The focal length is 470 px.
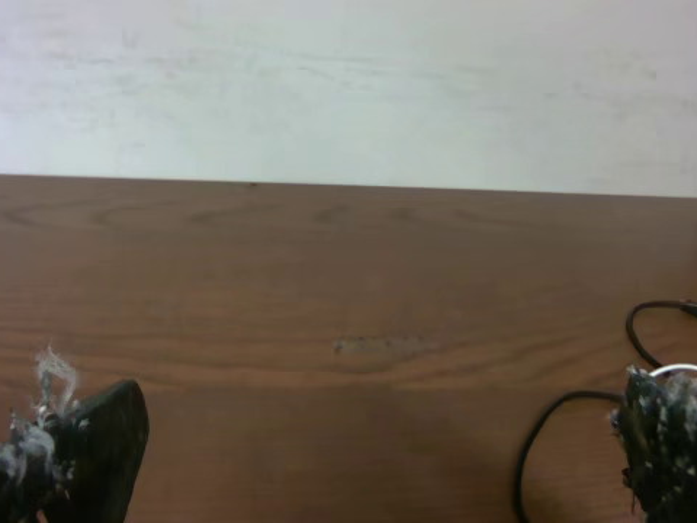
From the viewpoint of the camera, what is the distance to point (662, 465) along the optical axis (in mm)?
79

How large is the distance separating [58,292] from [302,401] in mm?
238

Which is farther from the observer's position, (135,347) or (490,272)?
(490,272)

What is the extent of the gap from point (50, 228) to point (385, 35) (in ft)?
1.333

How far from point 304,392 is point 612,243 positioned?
39.7 centimetres

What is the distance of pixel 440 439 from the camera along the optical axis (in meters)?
0.291

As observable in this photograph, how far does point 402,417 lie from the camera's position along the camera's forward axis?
0.304 metres

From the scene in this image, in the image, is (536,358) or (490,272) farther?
(490,272)

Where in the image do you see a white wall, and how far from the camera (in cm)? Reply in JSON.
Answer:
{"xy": [347, 87], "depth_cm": 54.8}

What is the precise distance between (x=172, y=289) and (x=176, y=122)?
9.80 inches

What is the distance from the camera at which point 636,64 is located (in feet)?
1.776

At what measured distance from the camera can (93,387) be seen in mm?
318

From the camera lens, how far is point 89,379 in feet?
1.062

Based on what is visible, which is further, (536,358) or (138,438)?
(536,358)

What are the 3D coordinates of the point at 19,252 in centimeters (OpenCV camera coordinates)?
(-30.4, -0.9, 45.1)

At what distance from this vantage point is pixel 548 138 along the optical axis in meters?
0.588

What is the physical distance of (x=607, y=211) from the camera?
0.586m

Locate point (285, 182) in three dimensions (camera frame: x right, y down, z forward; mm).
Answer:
(-80, -102, 611)
